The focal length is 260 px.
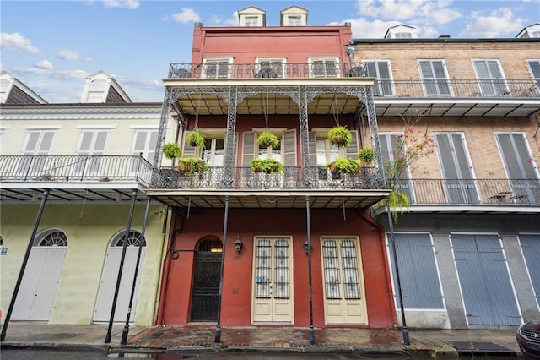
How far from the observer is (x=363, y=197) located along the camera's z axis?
24.9ft

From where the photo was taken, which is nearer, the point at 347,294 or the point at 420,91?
the point at 347,294

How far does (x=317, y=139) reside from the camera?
32.9 feet

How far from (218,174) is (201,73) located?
481 centimetres

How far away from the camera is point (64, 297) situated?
332 inches

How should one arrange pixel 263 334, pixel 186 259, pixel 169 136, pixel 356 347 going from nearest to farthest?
pixel 356 347, pixel 263 334, pixel 186 259, pixel 169 136

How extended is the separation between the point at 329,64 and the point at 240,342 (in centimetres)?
1009

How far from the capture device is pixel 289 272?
8.44m

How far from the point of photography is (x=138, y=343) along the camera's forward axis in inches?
244

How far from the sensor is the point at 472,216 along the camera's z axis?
8680 millimetres

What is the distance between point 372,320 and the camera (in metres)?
7.85

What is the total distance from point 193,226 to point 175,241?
30.4 inches

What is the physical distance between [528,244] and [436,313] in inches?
159

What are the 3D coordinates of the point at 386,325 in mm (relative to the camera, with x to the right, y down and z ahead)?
(3529, 4427, 7797)

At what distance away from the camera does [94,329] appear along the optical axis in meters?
7.62

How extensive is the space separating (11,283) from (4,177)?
143 inches

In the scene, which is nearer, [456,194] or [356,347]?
[356,347]

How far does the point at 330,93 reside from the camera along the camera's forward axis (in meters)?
8.98

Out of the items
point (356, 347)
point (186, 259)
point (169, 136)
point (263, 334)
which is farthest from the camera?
point (169, 136)

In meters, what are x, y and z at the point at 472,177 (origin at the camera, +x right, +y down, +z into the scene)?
(7.23, -0.11, 9.13)

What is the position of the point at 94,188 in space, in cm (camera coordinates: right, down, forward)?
(-552, 28, 805)

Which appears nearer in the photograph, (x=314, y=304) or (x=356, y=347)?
(x=356, y=347)

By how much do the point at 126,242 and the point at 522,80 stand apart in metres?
15.2
